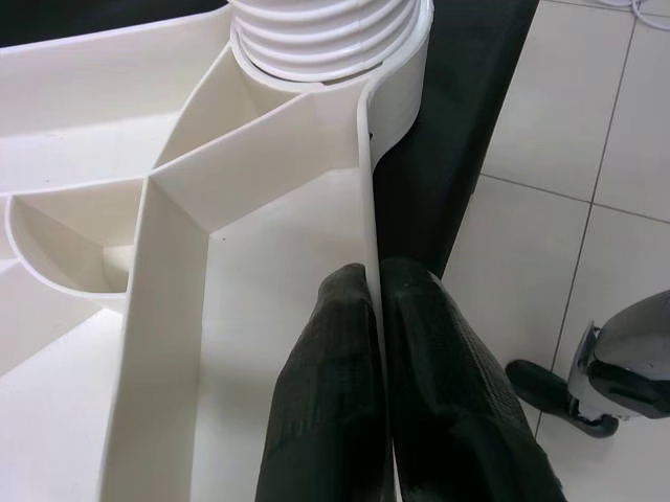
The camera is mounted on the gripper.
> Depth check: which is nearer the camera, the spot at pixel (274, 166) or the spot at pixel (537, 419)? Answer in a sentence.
Comparing the spot at pixel (274, 166) with the spot at pixel (537, 419), the nearer to the camera is the spot at pixel (274, 166).
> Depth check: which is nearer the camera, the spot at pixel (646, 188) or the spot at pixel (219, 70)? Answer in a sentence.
Comparing the spot at pixel (646, 188) with the spot at pixel (219, 70), the nearer to the camera is the spot at pixel (219, 70).
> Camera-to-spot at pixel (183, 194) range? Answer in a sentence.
The camera sees the spot at pixel (183, 194) at a depth of 14 centimeters.
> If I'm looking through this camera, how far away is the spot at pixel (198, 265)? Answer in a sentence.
The range from the camera to the spot at pixel (198, 265) is 15 centimeters.
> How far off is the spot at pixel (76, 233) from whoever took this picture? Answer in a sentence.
The distance from the camera to the spot at pixel (76, 233) is 16 centimeters.
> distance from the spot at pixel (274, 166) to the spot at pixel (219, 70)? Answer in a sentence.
The Euclidean distance from the spot at pixel (274, 166) to the spot at pixel (219, 70) measures 5 centimeters.
